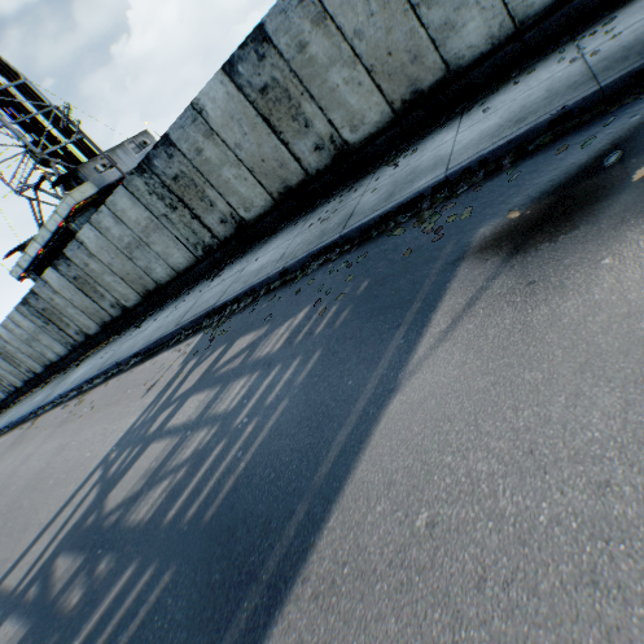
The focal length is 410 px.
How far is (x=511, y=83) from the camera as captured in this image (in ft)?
20.6

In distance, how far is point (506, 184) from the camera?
14.3 ft

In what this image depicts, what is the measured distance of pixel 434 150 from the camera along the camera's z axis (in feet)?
21.0

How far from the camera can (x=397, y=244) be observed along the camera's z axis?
5221 mm

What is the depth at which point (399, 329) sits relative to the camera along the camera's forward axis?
148 inches

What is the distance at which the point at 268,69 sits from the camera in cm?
798

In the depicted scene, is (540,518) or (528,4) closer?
(540,518)

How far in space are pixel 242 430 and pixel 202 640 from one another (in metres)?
1.85

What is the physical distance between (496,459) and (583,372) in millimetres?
667

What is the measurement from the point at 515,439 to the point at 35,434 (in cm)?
1529

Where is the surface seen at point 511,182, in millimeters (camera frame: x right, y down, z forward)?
(2076, -1539, 4323)

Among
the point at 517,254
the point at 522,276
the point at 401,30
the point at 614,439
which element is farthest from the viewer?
the point at 401,30

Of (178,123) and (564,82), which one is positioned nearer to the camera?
(564,82)

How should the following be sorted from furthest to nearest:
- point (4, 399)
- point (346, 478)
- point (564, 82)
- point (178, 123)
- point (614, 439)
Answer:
point (4, 399) → point (178, 123) → point (564, 82) → point (346, 478) → point (614, 439)

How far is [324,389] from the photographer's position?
391cm

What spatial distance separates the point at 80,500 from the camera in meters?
6.24

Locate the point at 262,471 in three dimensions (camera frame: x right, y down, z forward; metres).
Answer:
(-0.49, 1.24, 3.65)

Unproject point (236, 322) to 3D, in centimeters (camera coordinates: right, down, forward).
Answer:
(-153, -3, 765)

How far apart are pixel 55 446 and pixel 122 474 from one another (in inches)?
225

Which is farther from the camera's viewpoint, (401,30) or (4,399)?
(4,399)

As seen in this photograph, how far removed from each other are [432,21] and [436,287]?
5.47m

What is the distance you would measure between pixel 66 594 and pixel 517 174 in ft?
20.8

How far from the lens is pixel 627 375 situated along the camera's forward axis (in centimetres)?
202
